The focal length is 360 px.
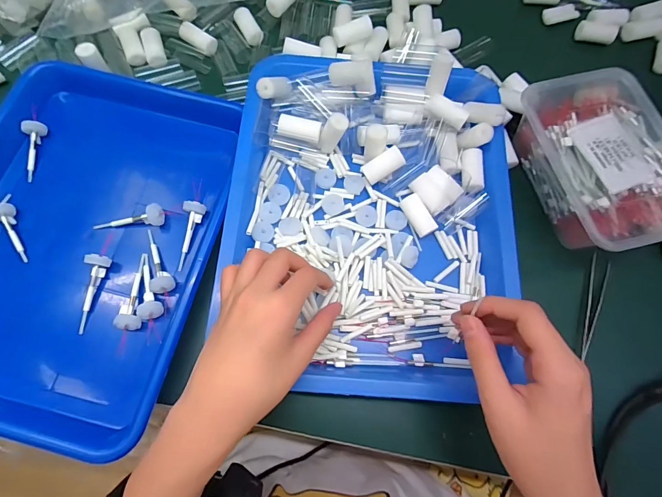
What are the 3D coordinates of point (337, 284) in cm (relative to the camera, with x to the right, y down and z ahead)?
(0.6, 3.2, 33.1)

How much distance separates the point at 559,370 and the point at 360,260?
178 mm

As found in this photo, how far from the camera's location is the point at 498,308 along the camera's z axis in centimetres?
24.1

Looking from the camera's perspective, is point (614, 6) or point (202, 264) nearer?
point (202, 264)

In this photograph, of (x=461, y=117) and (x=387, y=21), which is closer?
(x=461, y=117)

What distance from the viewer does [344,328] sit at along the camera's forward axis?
0.322m

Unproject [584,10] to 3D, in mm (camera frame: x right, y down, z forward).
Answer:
(314, -295, 451)

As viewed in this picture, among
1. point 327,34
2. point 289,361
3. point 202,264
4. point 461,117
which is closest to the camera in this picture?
point 289,361

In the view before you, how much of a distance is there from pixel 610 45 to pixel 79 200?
25.64 inches

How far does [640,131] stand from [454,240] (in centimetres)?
19.9

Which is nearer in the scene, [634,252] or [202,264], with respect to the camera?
[202,264]

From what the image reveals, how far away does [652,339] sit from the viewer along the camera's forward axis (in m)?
0.352

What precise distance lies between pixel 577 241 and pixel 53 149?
1.778 ft

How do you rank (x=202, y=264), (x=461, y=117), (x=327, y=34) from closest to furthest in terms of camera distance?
(x=202, y=264) → (x=461, y=117) → (x=327, y=34)

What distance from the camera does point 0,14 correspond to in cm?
38.8

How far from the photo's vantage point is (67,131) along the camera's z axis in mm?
396

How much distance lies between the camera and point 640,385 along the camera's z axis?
33.1cm

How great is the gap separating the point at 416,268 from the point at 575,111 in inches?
8.16

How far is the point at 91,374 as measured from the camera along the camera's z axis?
0.306m

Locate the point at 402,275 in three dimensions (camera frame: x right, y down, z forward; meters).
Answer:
(0.066, 0.025, 0.339)

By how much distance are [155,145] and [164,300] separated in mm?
236

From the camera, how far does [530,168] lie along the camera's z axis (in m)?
0.377

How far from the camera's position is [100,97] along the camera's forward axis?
1.350 feet
